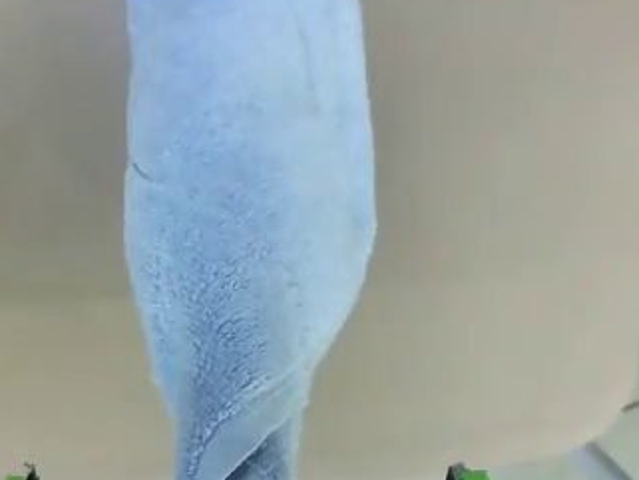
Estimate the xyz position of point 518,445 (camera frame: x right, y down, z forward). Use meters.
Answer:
(0.113, 0.113, 0.383)

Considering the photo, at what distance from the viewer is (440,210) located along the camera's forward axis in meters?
0.339

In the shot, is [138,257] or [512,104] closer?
[138,257]

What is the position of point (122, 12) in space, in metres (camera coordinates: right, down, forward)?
(-0.082, -0.098, 0.290)

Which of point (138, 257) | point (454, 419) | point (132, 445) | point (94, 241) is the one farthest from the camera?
point (454, 419)

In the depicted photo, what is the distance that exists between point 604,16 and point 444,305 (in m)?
0.166

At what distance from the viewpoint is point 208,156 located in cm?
19.5

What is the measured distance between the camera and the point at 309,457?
1.181 ft

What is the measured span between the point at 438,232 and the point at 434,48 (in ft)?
0.282

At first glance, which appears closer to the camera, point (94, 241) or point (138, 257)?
point (138, 257)

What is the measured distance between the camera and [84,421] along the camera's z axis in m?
0.332

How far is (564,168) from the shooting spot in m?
0.346

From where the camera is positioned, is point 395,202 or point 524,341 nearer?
point 395,202

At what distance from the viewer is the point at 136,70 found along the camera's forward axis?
239 millimetres

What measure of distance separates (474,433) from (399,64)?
19.7 cm

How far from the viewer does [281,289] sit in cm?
16.8

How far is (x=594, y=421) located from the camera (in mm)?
390

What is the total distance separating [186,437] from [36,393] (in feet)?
0.654

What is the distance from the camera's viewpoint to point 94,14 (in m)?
0.288

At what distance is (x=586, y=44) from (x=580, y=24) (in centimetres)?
1.0

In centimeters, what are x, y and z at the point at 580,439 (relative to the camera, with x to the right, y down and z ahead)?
(15.4, 11.3, 39.1)

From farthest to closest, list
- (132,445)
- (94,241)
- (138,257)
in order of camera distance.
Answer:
(132,445) → (94,241) → (138,257)

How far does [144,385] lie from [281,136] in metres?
0.177
